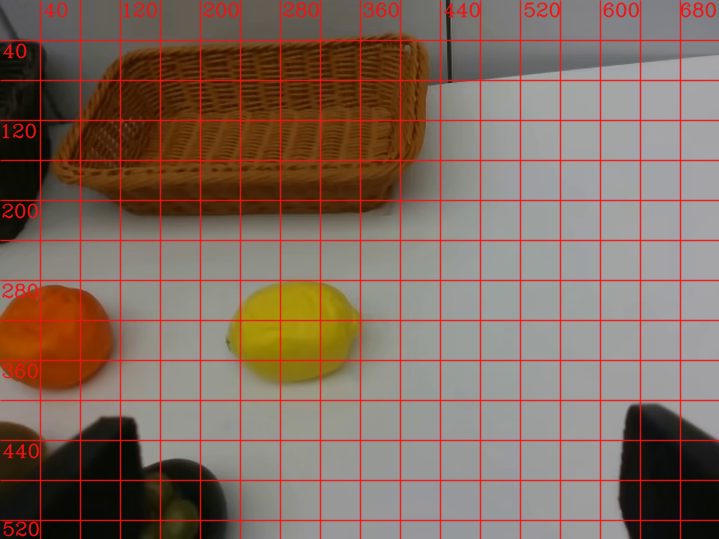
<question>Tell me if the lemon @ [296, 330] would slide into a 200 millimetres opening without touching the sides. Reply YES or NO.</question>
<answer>YES.</answer>
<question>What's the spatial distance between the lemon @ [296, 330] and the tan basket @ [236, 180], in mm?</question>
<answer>140 millimetres.</answer>
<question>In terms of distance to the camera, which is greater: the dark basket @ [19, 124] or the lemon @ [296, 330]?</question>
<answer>The dark basket.</answer>
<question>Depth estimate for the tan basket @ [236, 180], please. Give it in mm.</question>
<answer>499 millimetres.</answer>
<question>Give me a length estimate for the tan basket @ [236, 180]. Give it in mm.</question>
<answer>294 millimetres.</answer>
